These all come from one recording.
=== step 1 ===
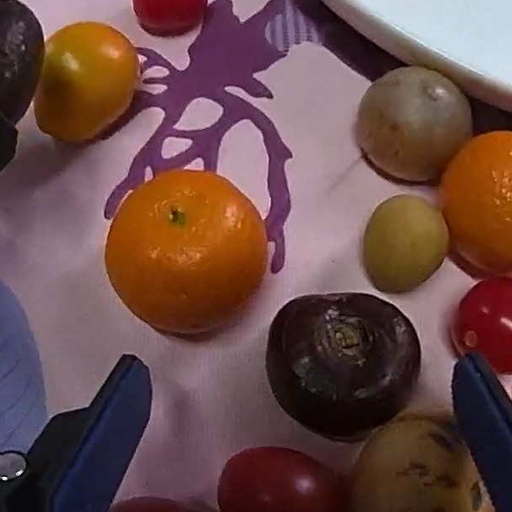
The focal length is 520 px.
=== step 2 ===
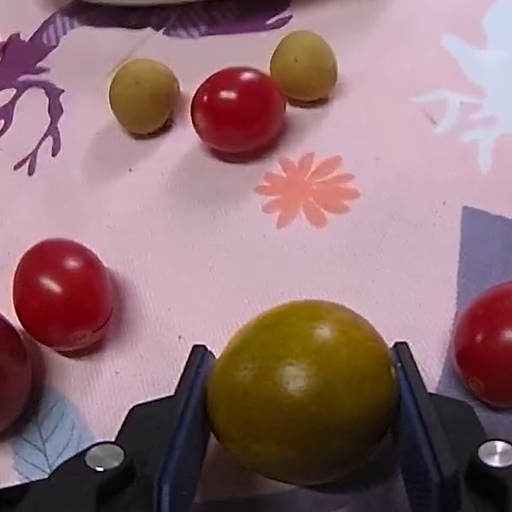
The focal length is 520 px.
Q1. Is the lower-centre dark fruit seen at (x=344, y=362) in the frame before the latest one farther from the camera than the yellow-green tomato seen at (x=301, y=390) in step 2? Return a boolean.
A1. true

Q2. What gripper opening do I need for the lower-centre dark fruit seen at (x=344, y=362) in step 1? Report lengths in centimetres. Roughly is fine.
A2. 4 cm

